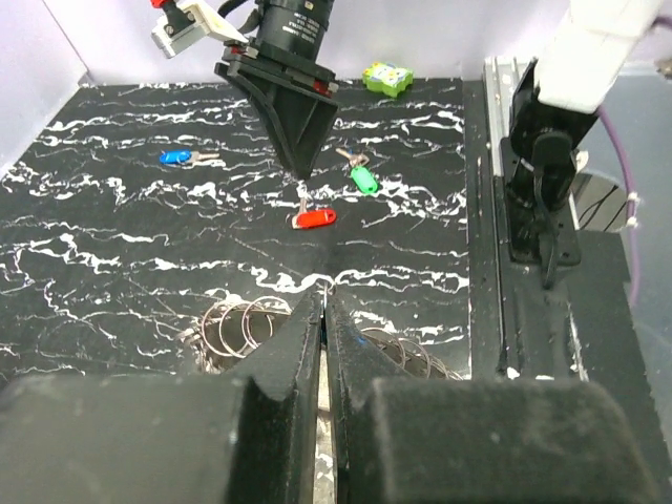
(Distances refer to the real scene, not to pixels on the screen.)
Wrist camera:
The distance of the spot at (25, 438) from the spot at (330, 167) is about 55.0 centimetres.
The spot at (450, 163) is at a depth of 54.2 centimetres.
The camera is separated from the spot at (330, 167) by 56.5 centimetres.
